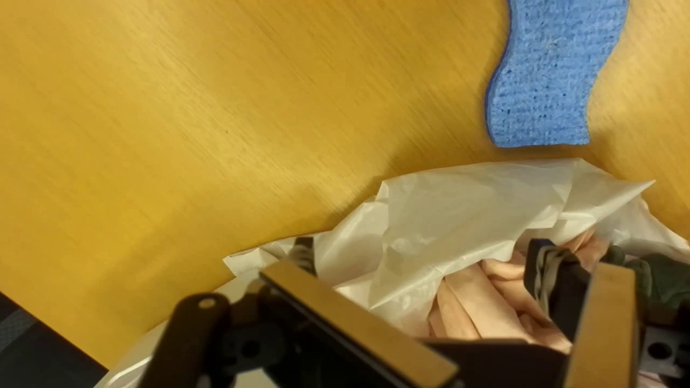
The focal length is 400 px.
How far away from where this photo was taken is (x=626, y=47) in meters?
0.255

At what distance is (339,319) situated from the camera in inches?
3.59

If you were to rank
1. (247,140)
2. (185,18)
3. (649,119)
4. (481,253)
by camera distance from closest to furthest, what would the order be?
1. (481,253)
2. (649,119)
3. (185,18)
4. (247,140)

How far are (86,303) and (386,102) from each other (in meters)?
0.520

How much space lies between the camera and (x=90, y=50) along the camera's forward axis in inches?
13.80

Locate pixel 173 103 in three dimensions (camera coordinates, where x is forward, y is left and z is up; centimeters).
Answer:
(35.7, 15.6, 8.4)

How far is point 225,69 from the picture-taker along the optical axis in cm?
32.8

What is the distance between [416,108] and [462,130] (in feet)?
0.129

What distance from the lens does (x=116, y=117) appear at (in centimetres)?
38.1

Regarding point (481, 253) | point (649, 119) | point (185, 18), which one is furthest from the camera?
point (185, 18)

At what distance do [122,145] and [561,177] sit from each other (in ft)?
1.291

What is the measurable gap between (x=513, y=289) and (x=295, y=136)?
21.0 centimetres

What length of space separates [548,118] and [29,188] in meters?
0.546

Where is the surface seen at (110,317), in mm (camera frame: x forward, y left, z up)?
(562, 335, -173)

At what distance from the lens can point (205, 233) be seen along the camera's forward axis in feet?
1.411

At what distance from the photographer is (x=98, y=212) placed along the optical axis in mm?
457

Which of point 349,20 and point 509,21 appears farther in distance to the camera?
point 349,20

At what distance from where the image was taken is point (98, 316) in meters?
0.566

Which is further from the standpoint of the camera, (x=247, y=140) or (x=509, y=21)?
(x=247, y=140)

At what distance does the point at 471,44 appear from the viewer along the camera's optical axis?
0.275 metres

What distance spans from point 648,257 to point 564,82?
0.147 m

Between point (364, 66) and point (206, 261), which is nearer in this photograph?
point (364, 66)

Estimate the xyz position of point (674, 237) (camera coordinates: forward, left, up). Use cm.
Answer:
(28.6, -23.6, -3.0)
